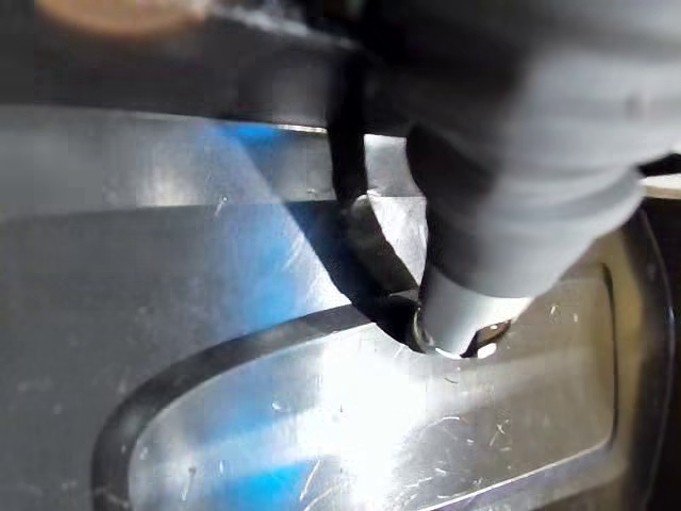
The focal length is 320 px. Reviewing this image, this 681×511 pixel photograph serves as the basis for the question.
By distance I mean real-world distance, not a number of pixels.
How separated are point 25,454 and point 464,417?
0.138 metres

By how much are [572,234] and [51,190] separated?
12.1cm

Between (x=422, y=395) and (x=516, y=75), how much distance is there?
0.335 feet

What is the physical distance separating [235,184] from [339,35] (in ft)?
0.165

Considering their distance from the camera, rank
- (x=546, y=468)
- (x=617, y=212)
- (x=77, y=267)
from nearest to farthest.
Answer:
(x=617, y=212)
(x=77, y=267)
(x=546, y=468)

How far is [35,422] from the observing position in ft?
0.264

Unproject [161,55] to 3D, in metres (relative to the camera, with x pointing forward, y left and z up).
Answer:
(0.064, 0.037, 0.041)

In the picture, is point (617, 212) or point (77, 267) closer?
point (617, 212)

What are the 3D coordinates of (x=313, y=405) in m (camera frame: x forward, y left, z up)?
(0.103, 0.011, -0.045)

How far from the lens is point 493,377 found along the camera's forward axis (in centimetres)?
13.6

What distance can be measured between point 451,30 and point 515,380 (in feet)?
0.448

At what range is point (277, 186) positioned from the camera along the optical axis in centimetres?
9.9

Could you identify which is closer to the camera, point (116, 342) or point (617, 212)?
point (617, 212)

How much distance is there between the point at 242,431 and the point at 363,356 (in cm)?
4.3

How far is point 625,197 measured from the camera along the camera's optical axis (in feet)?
0.197

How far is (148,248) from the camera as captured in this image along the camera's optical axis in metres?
0.089

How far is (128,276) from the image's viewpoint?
0.088 meters

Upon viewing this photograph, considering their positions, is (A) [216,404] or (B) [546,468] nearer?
(A) [216,404]

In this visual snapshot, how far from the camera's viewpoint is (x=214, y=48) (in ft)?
0.206

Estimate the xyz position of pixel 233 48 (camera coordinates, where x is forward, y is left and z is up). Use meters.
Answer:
(0.064, 0.023, 0.043)

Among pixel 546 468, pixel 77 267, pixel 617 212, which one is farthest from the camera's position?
pixel 546 468

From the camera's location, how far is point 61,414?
8.3 cm

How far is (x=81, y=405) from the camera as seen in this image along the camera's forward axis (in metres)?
0.084
